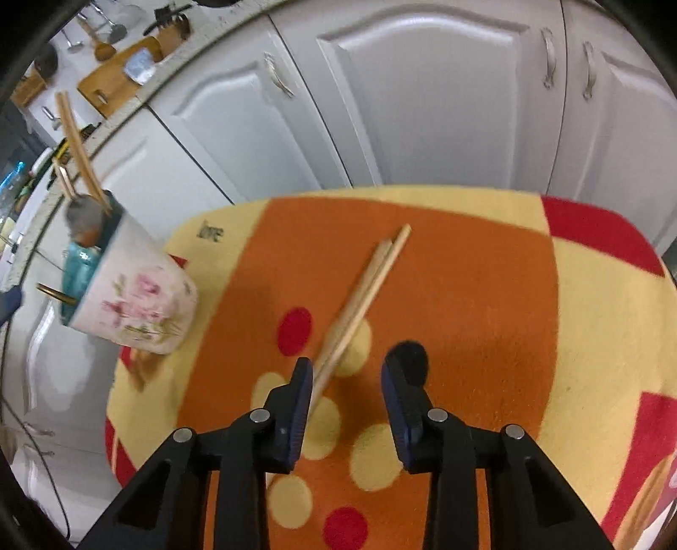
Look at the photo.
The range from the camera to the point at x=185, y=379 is 19.8 centimeters.
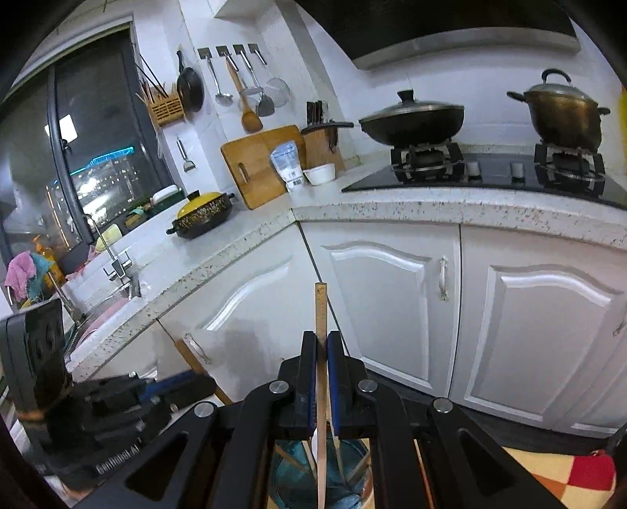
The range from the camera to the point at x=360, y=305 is 73.6 centimeters.
